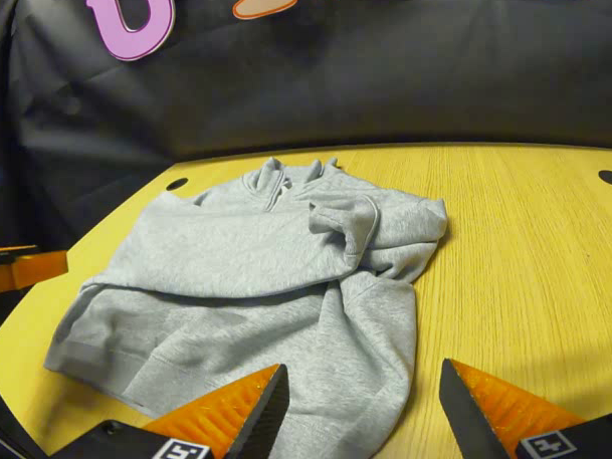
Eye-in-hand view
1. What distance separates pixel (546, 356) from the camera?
Maybe 0.179 meters.
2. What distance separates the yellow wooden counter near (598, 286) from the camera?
Maybe 0.205 meters.
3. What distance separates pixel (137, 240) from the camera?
Maybe 0.377 meters.
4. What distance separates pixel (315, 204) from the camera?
Maybe 0.428 meters.
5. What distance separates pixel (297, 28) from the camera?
Maybe 0.479 meters.
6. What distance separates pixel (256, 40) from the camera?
Maybe 0.510 meters.
